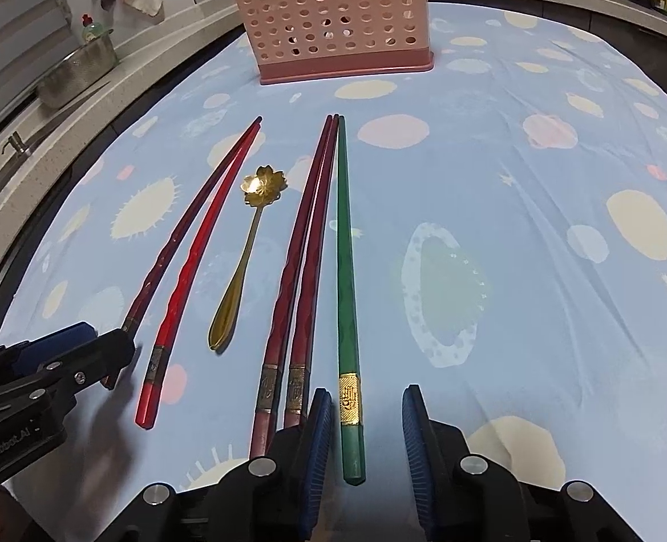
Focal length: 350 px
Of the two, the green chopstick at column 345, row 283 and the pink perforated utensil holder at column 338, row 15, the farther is the pink perforated utensil holder.
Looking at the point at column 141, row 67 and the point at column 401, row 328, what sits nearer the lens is the point at column 401, row 328.
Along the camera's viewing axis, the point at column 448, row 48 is 33 cm out.
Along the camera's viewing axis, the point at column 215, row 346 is 15 cm out.
